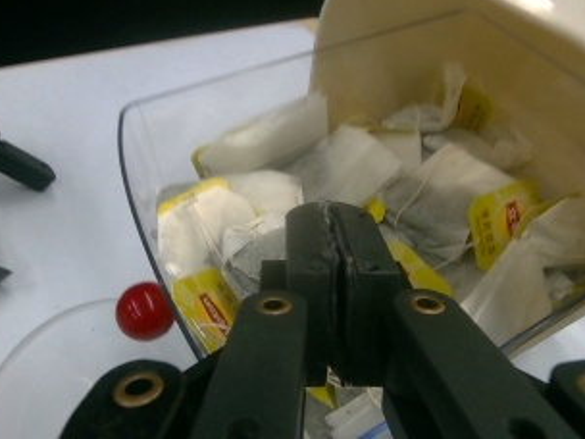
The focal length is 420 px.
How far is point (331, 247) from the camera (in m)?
0.091
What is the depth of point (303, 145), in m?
0.173
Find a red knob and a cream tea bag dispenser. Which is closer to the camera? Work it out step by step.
Red knob: at (145, 310), depth ≈ 11.8 cm
Cream tea bag dispenser: at (503, 54), depth ≈ 18.0 cm
Comparison: 11.8 < 18.0
Answer: red knob
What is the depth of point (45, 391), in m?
0.221
